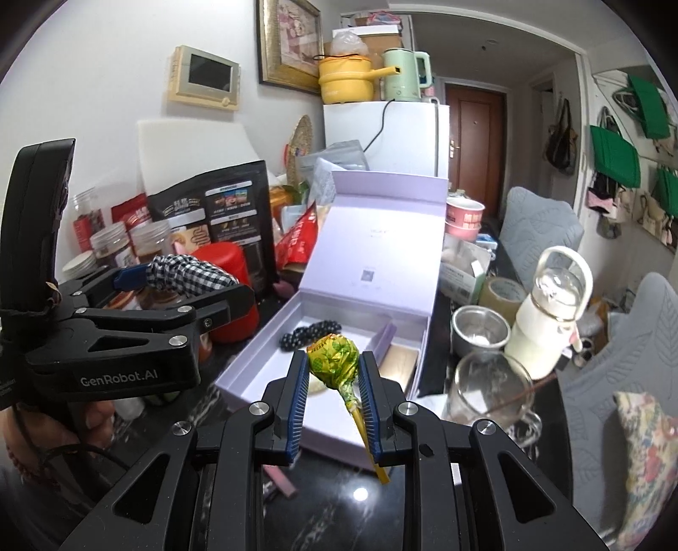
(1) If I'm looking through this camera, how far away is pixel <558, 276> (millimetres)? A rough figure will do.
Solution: 248
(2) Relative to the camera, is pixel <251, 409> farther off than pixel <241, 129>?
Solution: no
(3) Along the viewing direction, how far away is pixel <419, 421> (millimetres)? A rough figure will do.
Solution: 68
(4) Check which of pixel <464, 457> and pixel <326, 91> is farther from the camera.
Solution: pixel <326, 91>
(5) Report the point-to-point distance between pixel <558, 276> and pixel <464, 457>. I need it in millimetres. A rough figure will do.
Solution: 325
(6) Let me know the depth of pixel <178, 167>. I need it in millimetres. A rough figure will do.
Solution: 446
